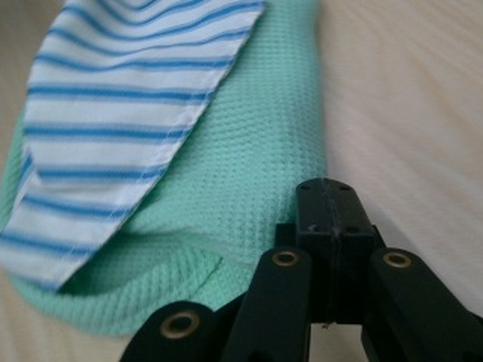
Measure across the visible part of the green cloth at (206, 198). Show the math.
Real size ≈ 11.4 cm
Opposite edges: (85, 330), (318, 78)
Size in the image = √((318 − 85)² + (330 − 78)²) = 343 px
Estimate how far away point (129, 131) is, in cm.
9.6
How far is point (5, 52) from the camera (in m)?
0.188
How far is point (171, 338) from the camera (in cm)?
5.2
